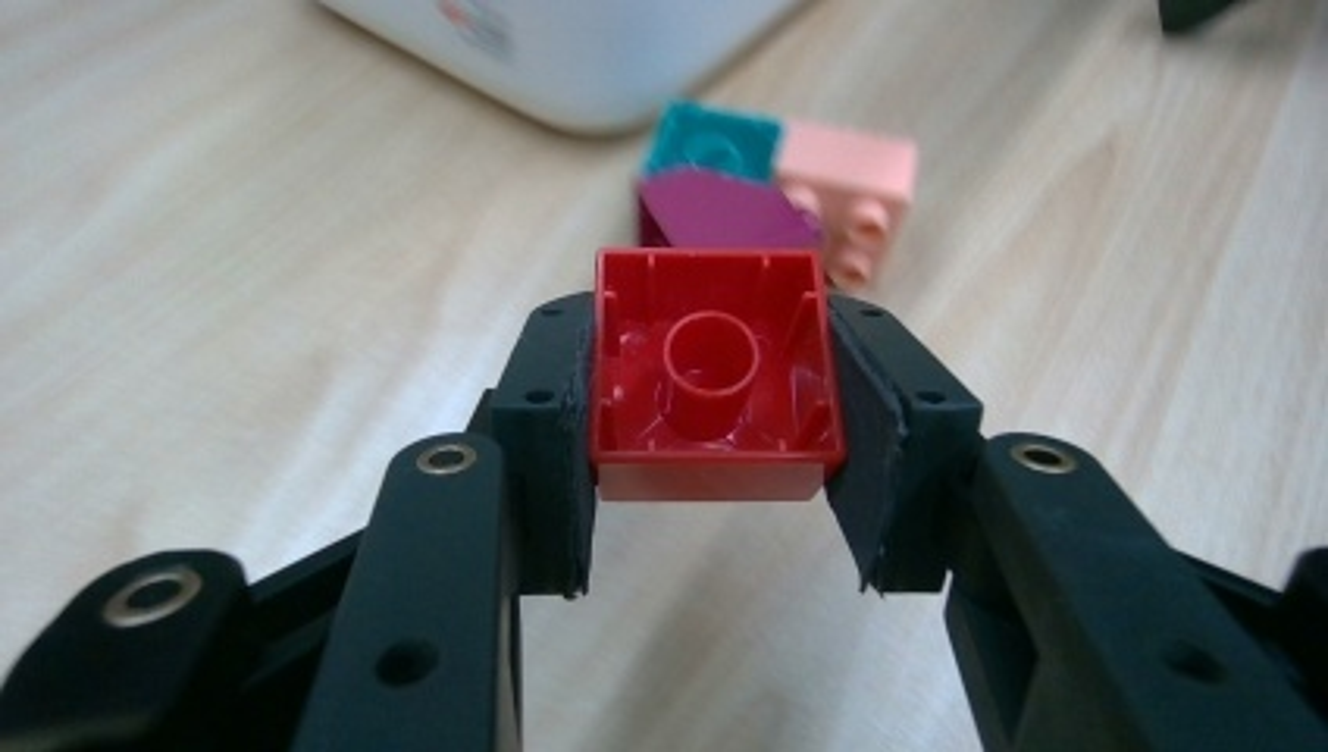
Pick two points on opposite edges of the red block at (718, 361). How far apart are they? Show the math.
Real size ≈ 3.9 cm
Opposite edges: (718, 252), (718, 499)
Size in the image = 499 - 252 = 247 px
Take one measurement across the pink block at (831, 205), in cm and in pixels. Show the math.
Real size ≈ 2.6 cm
Opposite edges: (789, 198), (900, 218)
Size in the image = sqrt((900 - 789)^2 + (218 - 198)^2) = 113 px
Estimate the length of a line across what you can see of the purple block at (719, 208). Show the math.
Real size ≈ 3.4 cm
Opposite edges: (640, 208), (797, 208)
Size in the image = 797 - 640 = 157 px
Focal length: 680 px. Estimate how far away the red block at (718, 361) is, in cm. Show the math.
Distance = focal length * real size / size in the image = 680 * 3.9 / 247 = 10.7 cm
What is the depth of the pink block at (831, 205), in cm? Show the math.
Distance = focal length * real size / size in the image = 680 * 2.6 / 113 = 15.6 cm
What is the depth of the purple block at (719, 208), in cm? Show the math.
Distance = focal length * real size / size in the image = 680 * 3.4 / 157 = 14.7 cm
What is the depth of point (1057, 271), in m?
0.18
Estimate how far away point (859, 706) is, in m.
0.13
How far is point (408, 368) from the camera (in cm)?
16.4
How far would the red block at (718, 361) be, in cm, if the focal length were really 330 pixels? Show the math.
Distance = focal length * real size / size in the image = 330 * 3.9 / 247 = 5.2 cm
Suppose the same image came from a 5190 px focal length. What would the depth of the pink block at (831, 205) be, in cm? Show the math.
Distance = focal length * real size / size in the image = 5190 * 2.6 / 113 = 119.4 cm
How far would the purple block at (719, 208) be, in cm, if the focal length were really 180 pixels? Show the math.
Distance = focal length * real size / size in the image = 180 * 3.4 / 157 = 3.9 cm
